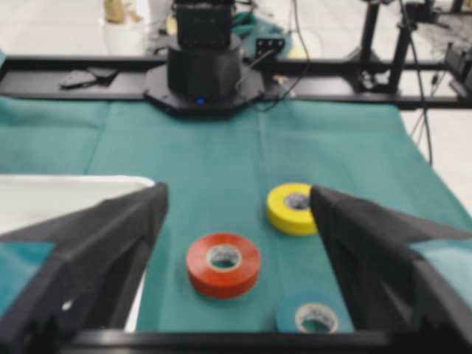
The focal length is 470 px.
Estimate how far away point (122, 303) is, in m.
0.129
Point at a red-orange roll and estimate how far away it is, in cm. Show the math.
Location: (223, 261)
Opposite edges: (187, 265), (259, 265)
Apparent span = 259 - 187 = 72 px
True span ~ 7.1 cm
Distance from the camera = focal length * true span / apparent span = 470 * 7.1 / 72 = 46.3 cm
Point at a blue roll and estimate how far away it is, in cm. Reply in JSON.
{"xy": [310, 311], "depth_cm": 42.8}
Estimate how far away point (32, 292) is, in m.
0.090
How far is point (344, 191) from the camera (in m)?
0.605
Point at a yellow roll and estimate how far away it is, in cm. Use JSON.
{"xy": [289, 213], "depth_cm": 52.8}
